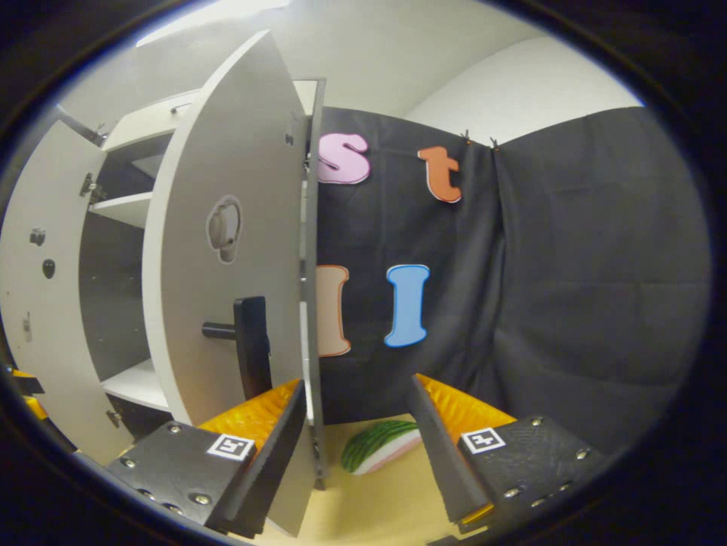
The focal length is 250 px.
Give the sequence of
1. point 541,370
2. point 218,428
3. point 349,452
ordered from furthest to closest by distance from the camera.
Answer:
point 541,370 → point 349,452 → point 218,428

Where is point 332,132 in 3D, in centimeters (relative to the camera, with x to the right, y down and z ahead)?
(-10.3, -57.8, 73.7)

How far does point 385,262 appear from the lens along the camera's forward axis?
779 mm

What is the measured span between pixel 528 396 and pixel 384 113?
109.28 inches

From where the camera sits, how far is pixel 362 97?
171.0 centimetres

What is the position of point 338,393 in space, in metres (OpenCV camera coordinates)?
(-0.082, 0.467, 0.730)

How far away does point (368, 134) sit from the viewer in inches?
30.64

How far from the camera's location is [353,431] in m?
0.69

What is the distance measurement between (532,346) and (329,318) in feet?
2.64

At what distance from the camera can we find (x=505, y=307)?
0.91m

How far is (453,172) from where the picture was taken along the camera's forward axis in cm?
89.5

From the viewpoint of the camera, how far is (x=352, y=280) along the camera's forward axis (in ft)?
2.45

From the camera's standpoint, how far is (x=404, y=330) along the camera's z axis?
79.6 cm

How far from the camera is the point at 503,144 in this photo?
3.109 ft

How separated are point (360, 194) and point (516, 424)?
2.568 feet

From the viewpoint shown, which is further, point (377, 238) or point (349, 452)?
point (377, 238)

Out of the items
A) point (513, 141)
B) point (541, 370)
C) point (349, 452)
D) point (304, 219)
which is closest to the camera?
point (304, 219)

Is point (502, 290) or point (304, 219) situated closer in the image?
point (304, 219)

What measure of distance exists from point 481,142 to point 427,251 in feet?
3.22

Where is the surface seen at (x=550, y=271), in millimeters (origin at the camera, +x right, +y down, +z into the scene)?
(734, -14, 747)

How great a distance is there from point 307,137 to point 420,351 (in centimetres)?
80.5

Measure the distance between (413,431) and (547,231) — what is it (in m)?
0.95

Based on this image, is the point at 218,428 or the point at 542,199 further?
the point at 542,199
